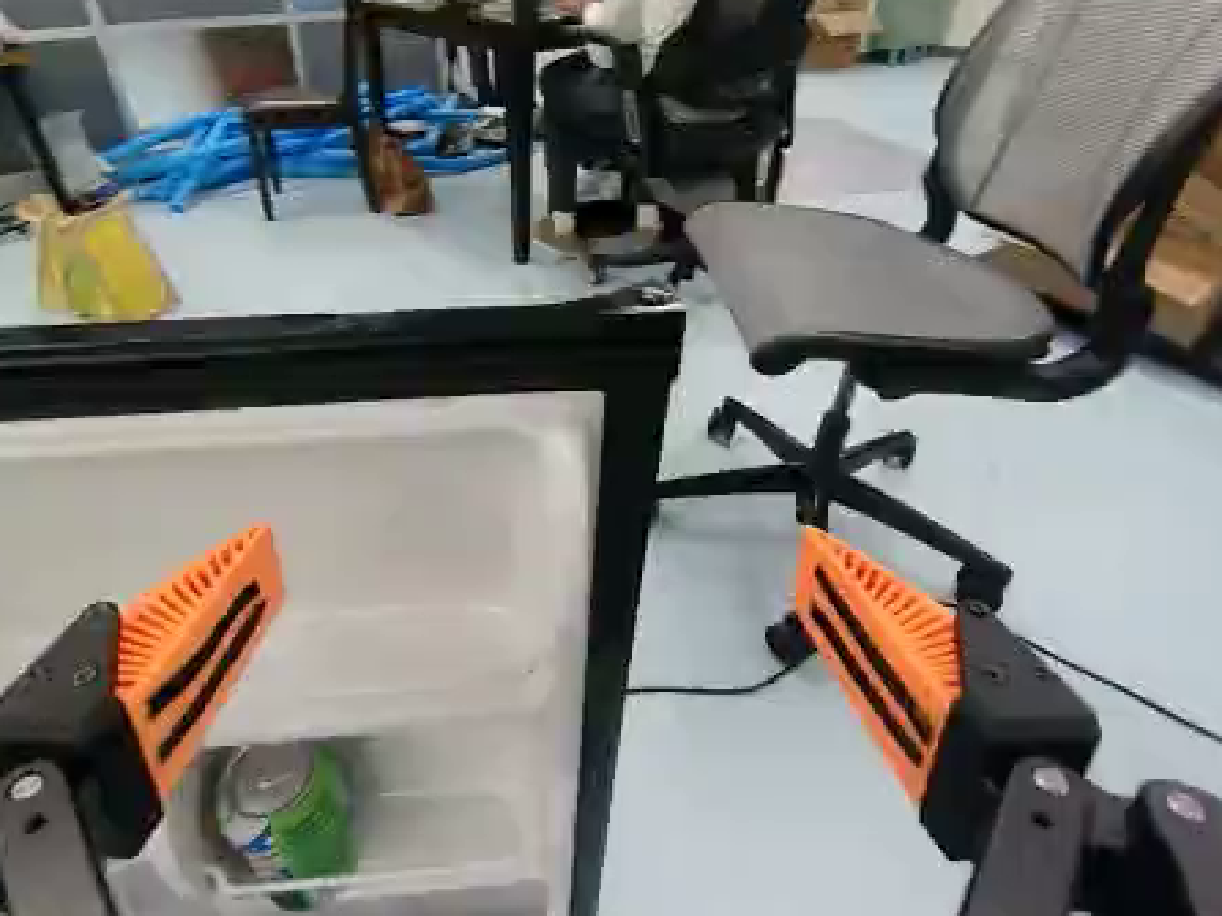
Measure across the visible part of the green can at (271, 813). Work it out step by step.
Physical size ≈ 7.0 cm
Edges: (220, 819), (348, 806)
Size in pixels = √((348 − 220)² + (819 − 806)²) = 129 px
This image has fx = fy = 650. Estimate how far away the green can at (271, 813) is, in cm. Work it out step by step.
Distance from the camera = focal length × physical size ÷ size in pixels = 650 × 7.0 ÷ 129 = 35.3 cm
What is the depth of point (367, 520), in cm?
31.2
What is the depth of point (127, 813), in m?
0.12
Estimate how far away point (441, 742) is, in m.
0.43
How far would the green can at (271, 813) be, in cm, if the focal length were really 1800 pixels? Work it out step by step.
Distance from the camera = focal length × physical size ÷ size in pixels = 1800 × 7.0 ÷ 129 = 97.7 cm
